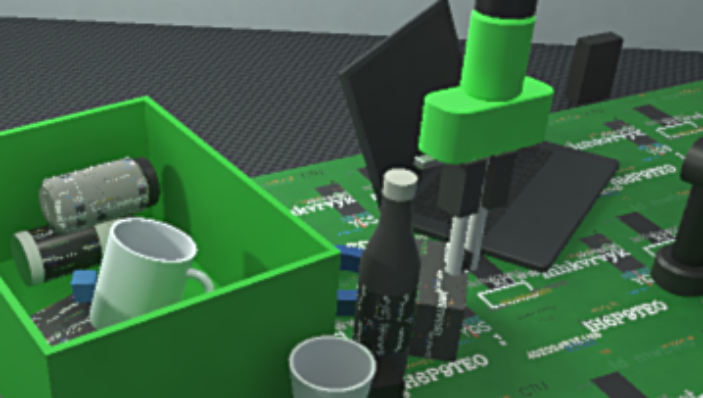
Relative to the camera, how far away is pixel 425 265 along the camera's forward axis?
1.12 metres

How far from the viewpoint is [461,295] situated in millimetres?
1078

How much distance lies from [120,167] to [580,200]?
2.030 feet

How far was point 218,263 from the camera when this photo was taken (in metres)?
1.17

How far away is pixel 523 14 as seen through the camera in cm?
71.2

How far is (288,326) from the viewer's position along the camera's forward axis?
958mm

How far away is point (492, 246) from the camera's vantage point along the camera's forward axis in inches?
50.33

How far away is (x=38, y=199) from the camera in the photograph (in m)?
1.18

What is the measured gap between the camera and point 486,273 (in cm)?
124.6

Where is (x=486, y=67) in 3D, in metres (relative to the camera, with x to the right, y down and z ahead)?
(0.092, -0.090, 0.726)

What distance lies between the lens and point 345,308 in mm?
1143

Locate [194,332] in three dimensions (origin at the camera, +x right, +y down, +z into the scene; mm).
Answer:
(-139, 119, 884)

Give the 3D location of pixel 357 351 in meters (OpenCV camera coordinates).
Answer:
(0.006, 0.147, 0.968)
